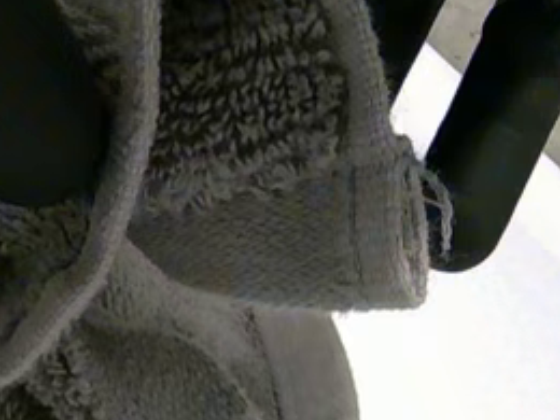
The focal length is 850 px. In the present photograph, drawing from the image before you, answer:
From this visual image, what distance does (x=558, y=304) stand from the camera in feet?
1.34

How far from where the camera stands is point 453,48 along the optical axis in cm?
62.1

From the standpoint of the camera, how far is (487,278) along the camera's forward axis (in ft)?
1.23

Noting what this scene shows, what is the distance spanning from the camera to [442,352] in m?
0.30

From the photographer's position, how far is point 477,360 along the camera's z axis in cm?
31.3

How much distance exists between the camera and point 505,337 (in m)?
0.34

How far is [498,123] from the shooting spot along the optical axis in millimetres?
135

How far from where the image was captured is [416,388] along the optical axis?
27.3 cm
